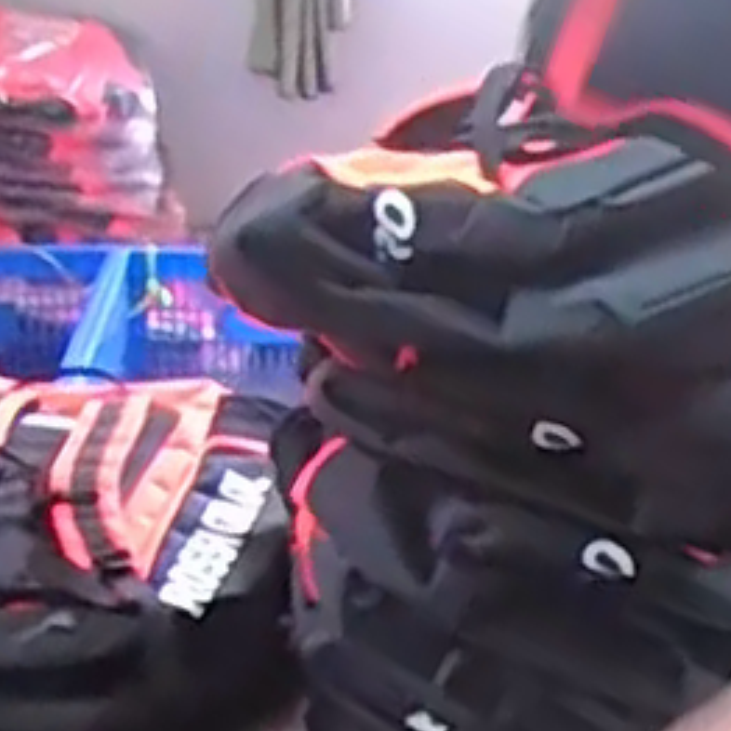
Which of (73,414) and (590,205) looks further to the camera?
(73,414)

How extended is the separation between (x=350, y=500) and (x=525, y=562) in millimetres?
159

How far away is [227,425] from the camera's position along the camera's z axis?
4.948ft

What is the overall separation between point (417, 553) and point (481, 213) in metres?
0.309

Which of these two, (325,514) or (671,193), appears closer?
(671,193)

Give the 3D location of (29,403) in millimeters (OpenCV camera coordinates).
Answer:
(-320, 36, 1532)

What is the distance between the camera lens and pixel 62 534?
1.266 m

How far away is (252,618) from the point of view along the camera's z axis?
4.080ft

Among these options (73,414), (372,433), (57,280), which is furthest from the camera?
(57,280)

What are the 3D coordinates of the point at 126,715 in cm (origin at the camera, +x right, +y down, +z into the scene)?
(-16.5, 24.2, 112.5)

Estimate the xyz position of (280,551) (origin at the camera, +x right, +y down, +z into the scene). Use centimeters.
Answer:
(-6.9, 15.0, 131.9)

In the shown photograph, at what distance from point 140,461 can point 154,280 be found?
4.723 feet

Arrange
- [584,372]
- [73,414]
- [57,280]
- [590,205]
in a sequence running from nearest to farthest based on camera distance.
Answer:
[590,205] → [584,372] → [73,414] → [57,280]

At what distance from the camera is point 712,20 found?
710 millimetres

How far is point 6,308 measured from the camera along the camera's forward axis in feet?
9.246

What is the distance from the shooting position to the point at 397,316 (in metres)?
0.942

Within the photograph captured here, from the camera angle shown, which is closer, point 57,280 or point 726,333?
point 726,333

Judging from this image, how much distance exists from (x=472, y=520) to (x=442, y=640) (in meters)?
0.079

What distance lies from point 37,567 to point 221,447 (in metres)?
0.280

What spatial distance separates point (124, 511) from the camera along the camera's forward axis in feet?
4.344

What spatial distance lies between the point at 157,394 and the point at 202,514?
8.92 inches

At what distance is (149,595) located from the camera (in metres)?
1.186

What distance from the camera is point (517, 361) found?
0.966m
